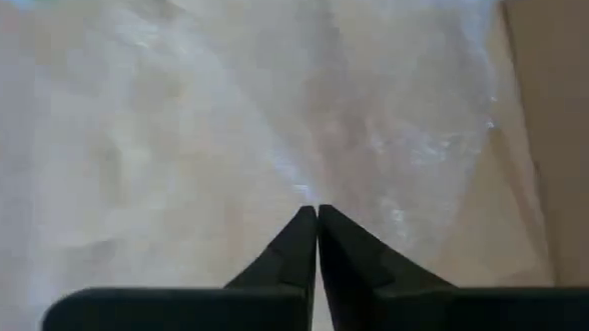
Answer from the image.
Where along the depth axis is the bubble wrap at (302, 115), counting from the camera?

9.2 inches from the camera.

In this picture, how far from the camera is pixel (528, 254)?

About 8.6 inches.

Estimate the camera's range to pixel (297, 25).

It's about 10.2 inches away.

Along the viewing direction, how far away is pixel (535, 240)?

Looks like 8.7 inches.

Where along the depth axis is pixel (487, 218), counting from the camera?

Its depth is about 8.8 inches.

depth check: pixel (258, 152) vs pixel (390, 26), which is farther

Pixel (390, 26).

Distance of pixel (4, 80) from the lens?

About 8.3 inches.

